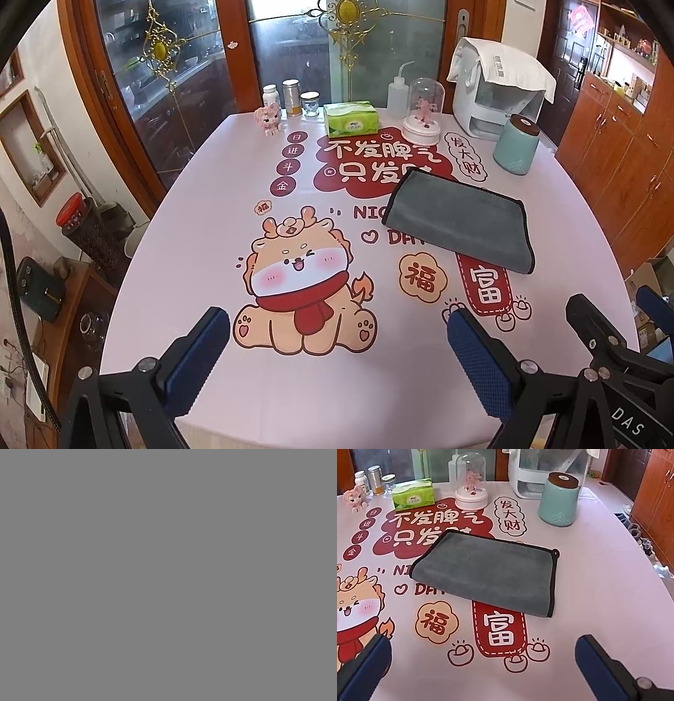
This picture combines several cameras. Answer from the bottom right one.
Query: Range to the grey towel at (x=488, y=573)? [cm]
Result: around 46.7 centimetres
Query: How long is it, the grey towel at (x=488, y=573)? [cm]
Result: around 30.5 centimetres
